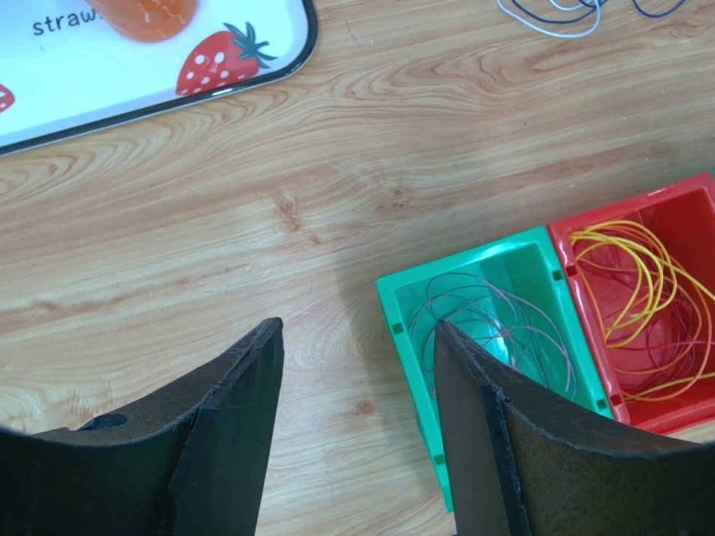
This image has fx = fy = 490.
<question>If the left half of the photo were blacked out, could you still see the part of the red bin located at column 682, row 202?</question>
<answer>yes</answer>
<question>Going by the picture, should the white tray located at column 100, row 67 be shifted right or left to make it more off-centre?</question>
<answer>left</answer>
